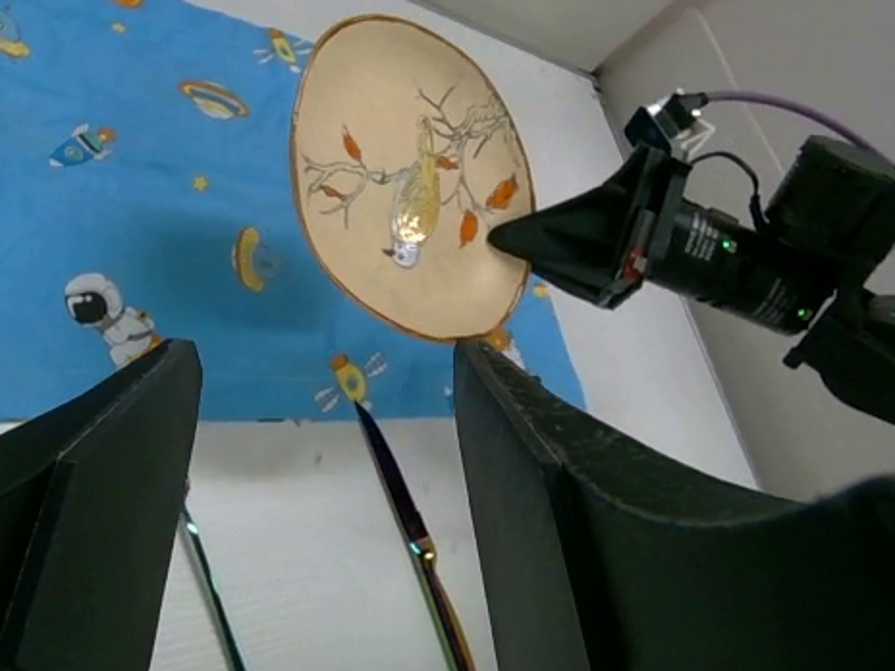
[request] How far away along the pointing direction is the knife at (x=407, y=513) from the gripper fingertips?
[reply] 111 mm.
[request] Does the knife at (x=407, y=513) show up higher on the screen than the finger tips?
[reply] No.
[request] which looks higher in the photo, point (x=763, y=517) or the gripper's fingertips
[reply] The gripper's fingertips.
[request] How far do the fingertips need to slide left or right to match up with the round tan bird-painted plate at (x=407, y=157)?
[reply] 42 mm to the right.
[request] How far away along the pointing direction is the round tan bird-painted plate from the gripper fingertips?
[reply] 261 mm.
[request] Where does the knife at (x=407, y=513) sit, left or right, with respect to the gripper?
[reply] Right.
